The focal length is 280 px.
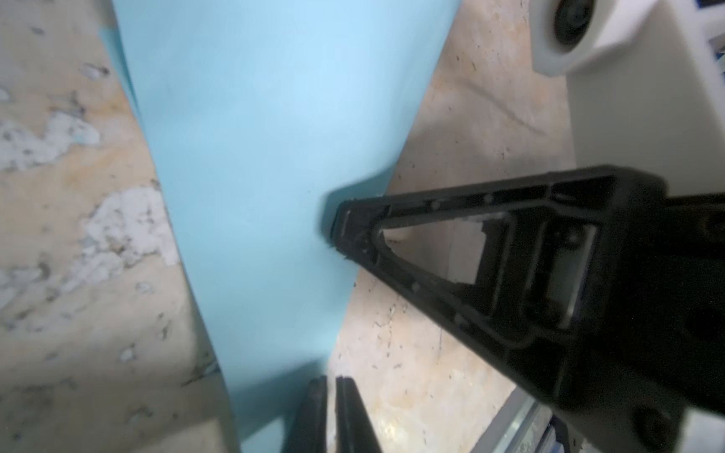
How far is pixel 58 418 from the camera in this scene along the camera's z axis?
0.054 metres

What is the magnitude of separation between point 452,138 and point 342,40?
0.083 metres

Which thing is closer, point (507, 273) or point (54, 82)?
point (54, 82)

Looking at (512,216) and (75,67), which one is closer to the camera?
(75,67)

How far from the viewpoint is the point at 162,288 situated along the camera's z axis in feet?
0.218

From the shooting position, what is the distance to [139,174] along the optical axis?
0.064 metres

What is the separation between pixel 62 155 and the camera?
0.056 meters

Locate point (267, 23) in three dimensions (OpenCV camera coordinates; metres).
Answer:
(-0.027, -0.054, 0.079)

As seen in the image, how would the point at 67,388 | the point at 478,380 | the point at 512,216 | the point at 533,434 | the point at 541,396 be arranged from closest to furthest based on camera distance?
1. the point at 67,388
2. the point at 541,396
3. the point at 512,216
4. the point at 478,380
5. the point at 533,434

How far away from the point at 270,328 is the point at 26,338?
53mm

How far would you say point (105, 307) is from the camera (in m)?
0.059

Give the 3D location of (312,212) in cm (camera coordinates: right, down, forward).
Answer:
(-1.7, -0.4, 9.2)

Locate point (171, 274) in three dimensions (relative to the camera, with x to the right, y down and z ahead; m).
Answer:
(-0.050, 0.012, 0.068)

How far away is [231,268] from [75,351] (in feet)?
0.121

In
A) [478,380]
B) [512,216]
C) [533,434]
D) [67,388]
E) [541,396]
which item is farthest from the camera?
[533,434]

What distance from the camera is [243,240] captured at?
0.078 metres

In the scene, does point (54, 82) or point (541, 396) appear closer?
point (54, 82)

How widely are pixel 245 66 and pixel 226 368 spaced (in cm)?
7.9

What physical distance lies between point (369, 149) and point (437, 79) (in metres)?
0.066

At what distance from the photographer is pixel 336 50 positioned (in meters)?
0.093

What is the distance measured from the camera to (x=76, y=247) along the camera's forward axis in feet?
0.186

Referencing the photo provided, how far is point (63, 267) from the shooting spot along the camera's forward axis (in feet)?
0.181

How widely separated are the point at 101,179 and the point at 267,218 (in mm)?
40
